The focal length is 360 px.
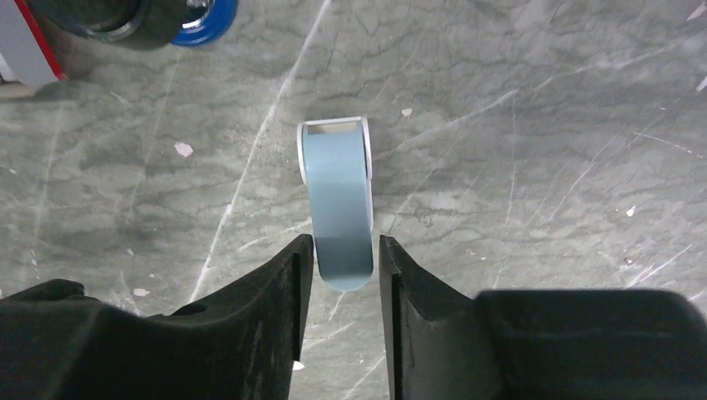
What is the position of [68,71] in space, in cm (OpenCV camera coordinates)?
(-11.2, -4.9, 13.8)

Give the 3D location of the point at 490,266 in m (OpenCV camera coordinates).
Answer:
(0.073, 0.038, 0.203)

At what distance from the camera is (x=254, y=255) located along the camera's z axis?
7.45 inches

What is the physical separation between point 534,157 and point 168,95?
0.530ft

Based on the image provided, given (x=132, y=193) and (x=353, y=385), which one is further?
(x=353, y=385)

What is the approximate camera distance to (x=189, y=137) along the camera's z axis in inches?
6.07

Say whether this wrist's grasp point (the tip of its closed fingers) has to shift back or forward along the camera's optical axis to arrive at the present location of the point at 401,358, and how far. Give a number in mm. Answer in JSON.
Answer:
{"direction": "back", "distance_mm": 54}

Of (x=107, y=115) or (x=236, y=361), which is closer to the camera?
(x=236, y=361)

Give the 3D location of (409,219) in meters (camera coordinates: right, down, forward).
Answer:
(0.025, 0.011, 0.183)

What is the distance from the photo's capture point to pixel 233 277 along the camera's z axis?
0.644ft

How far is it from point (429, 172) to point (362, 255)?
5.4 cm

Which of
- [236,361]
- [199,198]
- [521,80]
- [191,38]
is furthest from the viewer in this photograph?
[199,198]

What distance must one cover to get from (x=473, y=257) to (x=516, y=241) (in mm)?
24

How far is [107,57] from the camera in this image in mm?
136

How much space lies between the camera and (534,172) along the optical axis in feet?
0.568

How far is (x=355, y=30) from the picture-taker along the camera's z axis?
0.136m

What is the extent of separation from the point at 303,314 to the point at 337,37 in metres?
0.107

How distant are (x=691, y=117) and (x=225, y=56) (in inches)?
8.06

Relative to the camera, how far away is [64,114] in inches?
5.74

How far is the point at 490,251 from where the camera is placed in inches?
7.74

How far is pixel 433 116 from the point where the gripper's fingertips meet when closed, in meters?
0.066

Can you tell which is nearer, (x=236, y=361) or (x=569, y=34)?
(x=236, y=361)

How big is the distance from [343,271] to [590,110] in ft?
0.422

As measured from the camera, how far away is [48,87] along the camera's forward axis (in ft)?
0.460

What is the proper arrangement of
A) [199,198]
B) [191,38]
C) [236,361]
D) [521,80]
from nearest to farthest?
1. [236,361]
2. [191,38]
3. [521,80]
4. [199,198]

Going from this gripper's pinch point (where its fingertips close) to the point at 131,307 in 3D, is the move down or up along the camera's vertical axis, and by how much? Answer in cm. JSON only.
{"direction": "down", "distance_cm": 4.3}

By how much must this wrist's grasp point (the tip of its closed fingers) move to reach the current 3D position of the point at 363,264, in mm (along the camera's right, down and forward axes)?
(7, 8, -6)
